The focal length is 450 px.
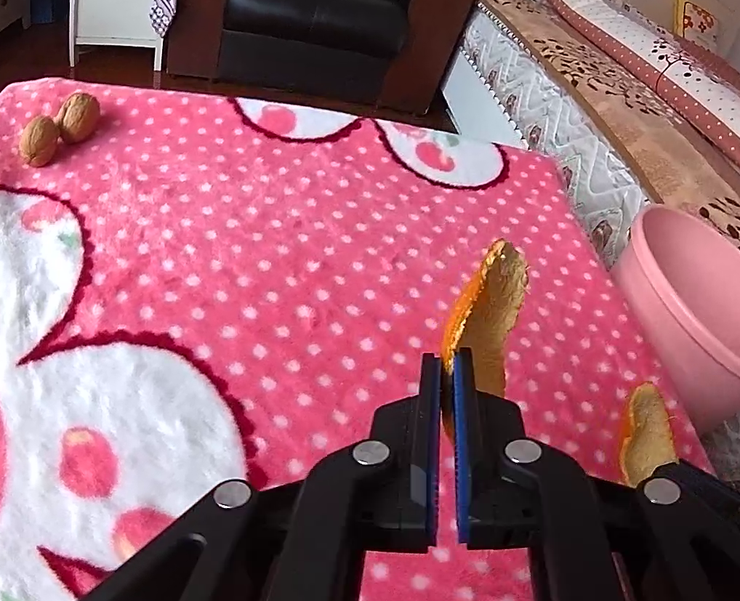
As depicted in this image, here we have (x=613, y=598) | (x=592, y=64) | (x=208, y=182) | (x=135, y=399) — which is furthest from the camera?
(x=592, y=64)

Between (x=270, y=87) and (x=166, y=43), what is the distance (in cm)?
38.9

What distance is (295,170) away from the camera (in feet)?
1.000

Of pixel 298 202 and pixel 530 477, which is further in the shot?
pixel 298 202

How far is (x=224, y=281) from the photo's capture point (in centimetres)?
23.6

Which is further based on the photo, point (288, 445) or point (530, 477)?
point (288, 445)

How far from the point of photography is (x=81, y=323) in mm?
194

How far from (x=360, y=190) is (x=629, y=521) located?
0.280 metres

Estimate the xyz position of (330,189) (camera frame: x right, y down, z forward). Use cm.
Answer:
(-2.8, -7.6, 30.3)

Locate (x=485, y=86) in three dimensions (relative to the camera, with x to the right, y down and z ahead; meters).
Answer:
(0.300, -0.576, 1.077)

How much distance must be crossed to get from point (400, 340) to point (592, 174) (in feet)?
2.036

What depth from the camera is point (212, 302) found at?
0.226 meters

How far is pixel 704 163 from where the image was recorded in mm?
564

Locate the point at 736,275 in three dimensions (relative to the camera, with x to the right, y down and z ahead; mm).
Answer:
(398, -17, 372)

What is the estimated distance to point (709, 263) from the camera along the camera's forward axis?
1.276 ft

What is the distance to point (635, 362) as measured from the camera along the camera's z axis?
0.850 ft

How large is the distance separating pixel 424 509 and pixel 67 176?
29.8 cm

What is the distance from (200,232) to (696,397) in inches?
14.73

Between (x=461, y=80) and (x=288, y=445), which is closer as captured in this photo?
(x=288, y=445)

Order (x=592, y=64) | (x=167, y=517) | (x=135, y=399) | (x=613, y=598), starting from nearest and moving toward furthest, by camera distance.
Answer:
(x=613, y=598) → (x=167, y=517) → (x=135, y=399) → (x=592, y=64)

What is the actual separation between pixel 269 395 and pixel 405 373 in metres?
0.071

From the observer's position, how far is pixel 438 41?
1.205 metres

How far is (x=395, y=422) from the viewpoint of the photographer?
0.095 meters
